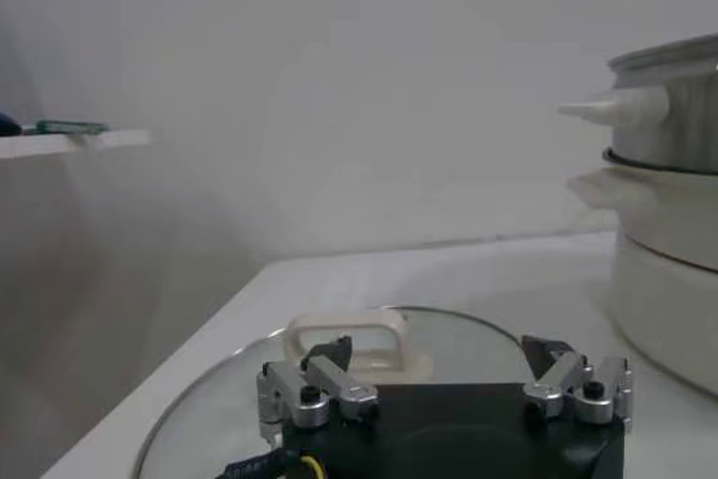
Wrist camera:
Tell me how wide the handle @ 624,107 is. Roughly is fine.
1 inch.
